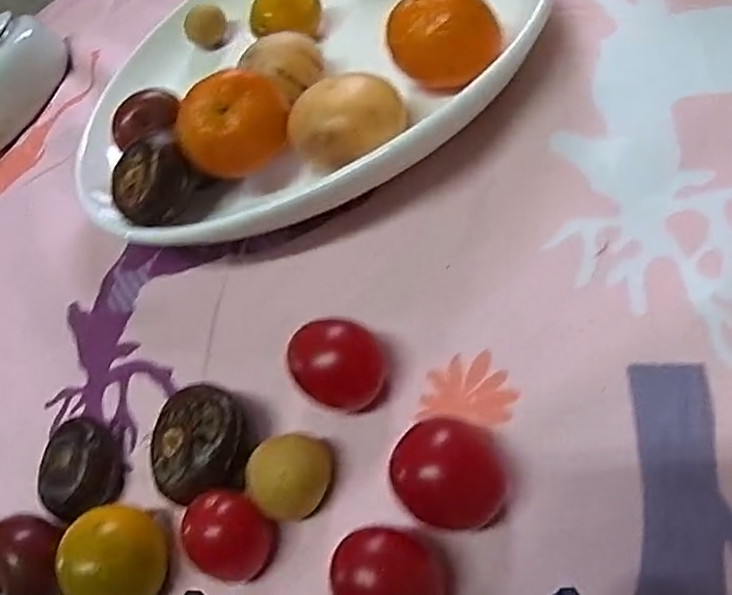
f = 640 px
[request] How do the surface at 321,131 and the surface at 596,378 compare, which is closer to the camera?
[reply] the surface at 596,378
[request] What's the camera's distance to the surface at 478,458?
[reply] 16.1cm
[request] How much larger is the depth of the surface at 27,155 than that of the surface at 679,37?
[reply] 19.9cm
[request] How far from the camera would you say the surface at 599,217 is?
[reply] 20.7cm
